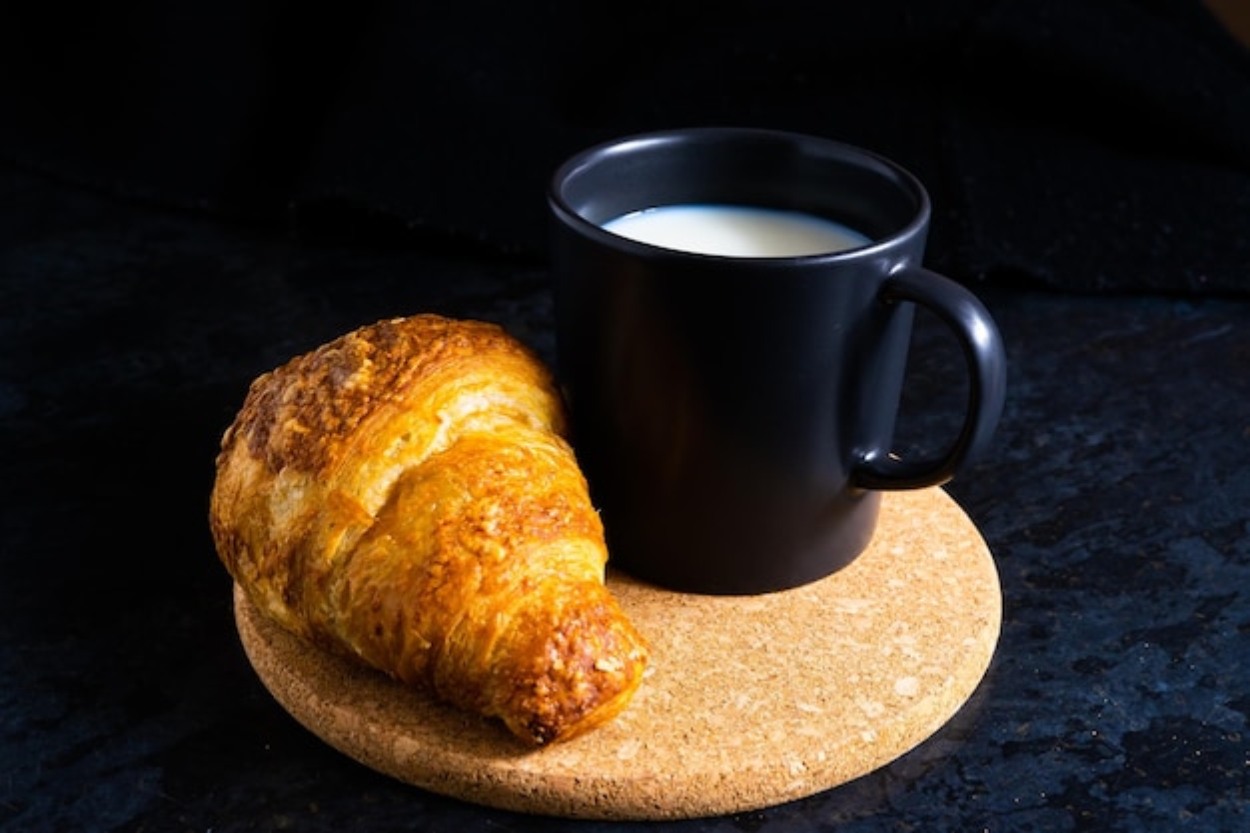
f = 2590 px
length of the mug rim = 9.1 centimetres.
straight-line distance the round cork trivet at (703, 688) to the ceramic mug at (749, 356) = 7.7 centimetres.
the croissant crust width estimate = 7.9 centimetres.
